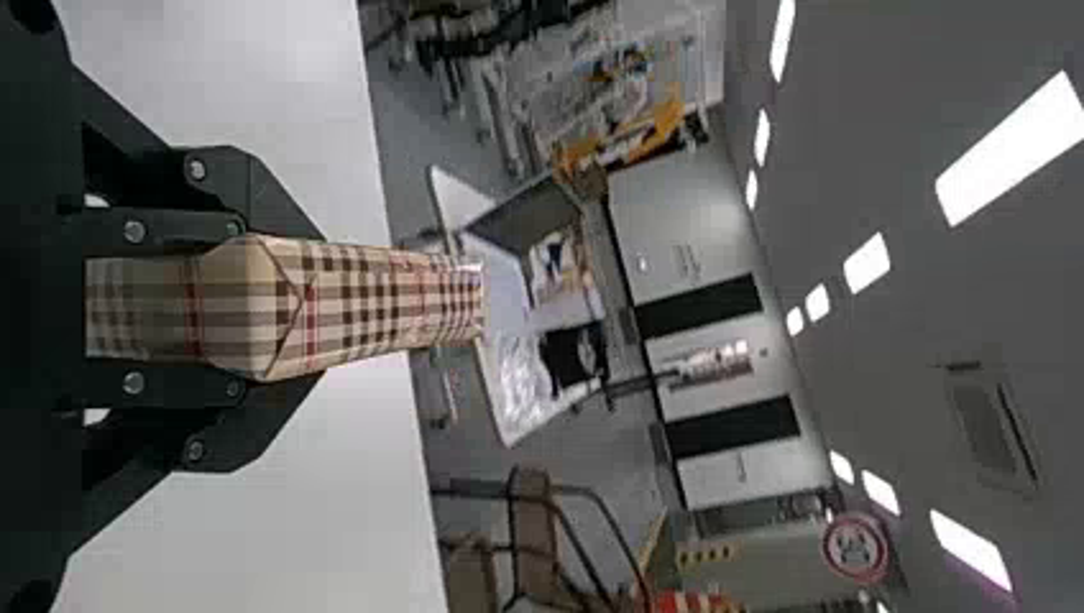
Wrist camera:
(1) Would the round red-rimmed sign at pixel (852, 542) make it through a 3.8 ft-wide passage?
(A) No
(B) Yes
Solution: (B) Yes
